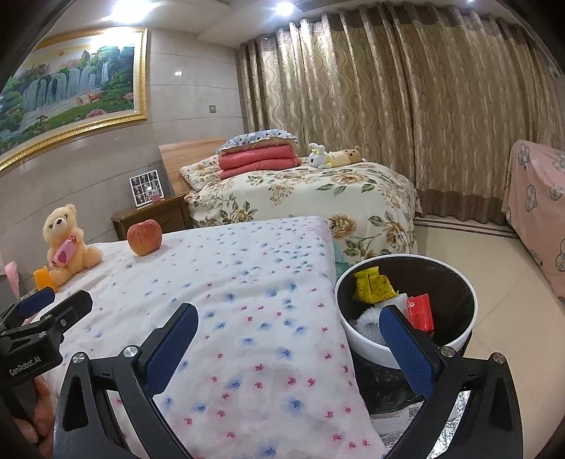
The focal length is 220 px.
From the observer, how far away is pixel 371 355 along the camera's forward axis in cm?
18.5

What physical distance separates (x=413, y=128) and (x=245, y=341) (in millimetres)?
2025

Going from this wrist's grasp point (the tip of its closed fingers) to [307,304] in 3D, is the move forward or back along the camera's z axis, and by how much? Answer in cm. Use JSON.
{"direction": "forward", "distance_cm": 10.0}

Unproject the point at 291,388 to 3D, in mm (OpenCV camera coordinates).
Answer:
(4, 111, 138)

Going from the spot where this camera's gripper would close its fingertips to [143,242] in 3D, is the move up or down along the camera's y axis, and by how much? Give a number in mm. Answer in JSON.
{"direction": "up", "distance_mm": 36}

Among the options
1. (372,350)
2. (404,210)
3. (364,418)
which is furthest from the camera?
(404,210)

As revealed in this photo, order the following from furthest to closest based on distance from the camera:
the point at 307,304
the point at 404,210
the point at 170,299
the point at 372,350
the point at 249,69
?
1. the point at 249,69
2. the point at 404,210
3. the point at 170,299
4. the point at 307,304
5. the point at 372,350

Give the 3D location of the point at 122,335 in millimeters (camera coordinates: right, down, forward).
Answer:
(-207, 117, 196)

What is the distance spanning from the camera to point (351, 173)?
99.4 cm

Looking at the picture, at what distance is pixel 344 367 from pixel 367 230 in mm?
780

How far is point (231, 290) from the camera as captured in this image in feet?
0.878

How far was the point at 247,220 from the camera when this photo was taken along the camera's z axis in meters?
1.226

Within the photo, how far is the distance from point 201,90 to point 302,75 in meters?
1.061

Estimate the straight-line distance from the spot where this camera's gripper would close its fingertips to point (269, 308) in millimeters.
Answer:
112

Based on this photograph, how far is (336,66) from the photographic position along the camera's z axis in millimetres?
1527

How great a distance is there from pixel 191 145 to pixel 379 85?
1.779 meters

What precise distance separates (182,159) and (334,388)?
1.916 meters

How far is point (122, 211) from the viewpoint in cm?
130.7

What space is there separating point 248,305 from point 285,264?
0.094 m

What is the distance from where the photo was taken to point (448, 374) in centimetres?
4.7

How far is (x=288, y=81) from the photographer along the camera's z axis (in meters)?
1.834

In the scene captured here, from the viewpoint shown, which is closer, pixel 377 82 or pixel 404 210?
pixel 404 210

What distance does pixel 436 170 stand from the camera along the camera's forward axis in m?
1.500

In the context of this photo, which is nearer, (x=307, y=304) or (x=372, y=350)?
(x=372, y=350)

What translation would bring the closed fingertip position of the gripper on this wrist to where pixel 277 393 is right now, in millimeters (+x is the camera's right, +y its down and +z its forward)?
(-8, 77, 6)

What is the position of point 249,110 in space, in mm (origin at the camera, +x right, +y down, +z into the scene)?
(-443, -1546, 2191)

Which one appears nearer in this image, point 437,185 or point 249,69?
point 437,185
